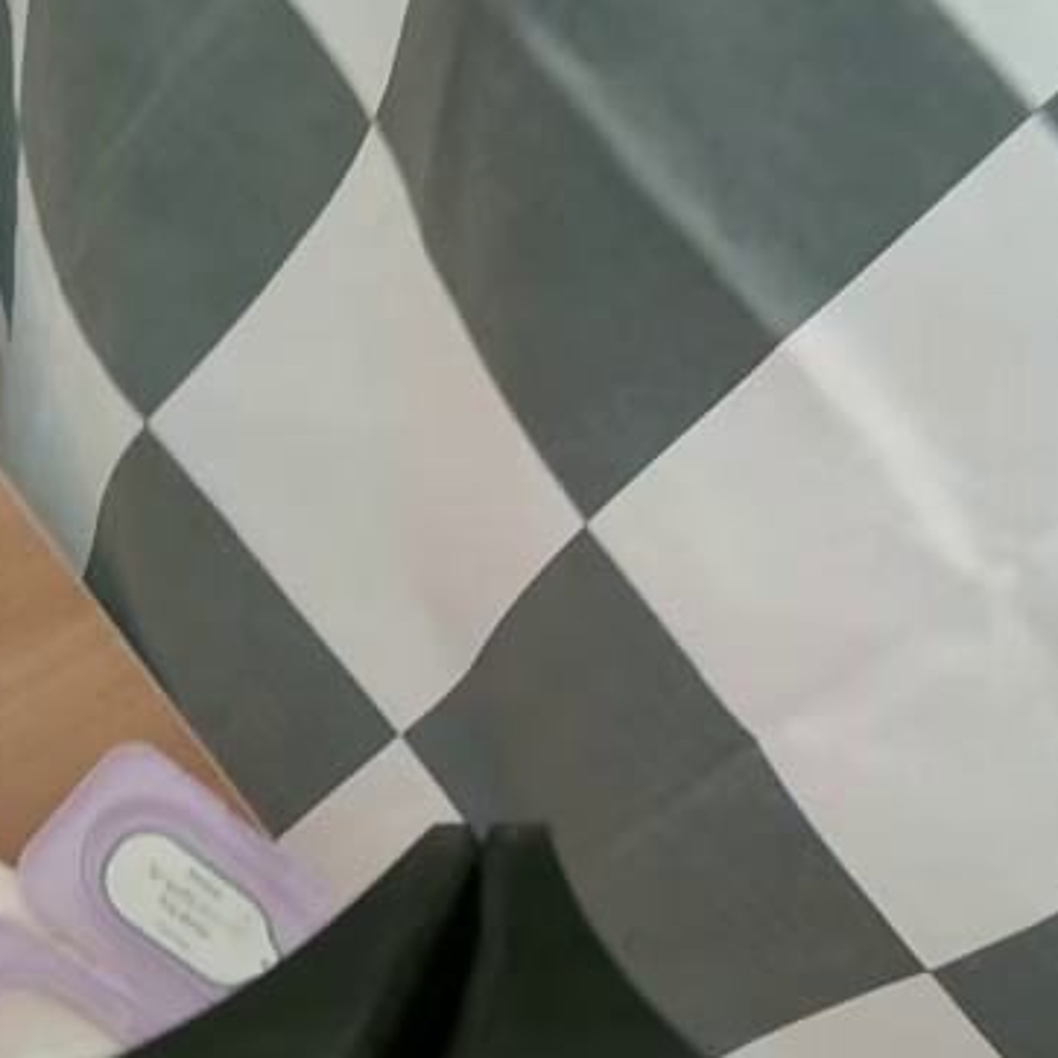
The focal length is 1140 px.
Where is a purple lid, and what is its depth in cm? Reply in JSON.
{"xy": [147, 872], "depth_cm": 35.2}
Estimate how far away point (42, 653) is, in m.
0.45
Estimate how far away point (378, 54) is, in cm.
34.8
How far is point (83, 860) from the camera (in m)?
0.34
